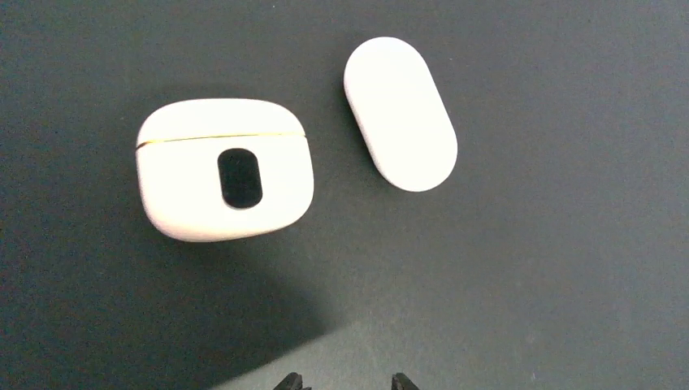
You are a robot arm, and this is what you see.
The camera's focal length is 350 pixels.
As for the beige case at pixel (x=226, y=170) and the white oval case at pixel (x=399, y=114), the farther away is the white oval case.
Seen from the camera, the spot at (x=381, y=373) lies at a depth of 139 mm.
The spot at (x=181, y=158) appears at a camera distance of 98 mm.
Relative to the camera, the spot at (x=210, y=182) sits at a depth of 100 mm.
